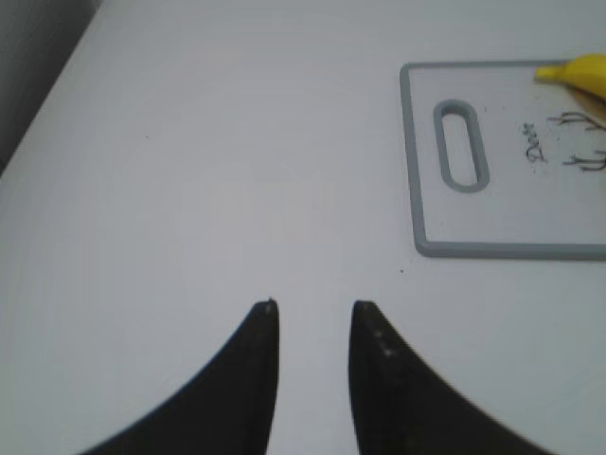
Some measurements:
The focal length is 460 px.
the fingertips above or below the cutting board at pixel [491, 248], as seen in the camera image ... below
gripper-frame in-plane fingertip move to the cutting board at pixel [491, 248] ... 0.144 metres right, 0.084 metres down
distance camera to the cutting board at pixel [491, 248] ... 0.370 metres
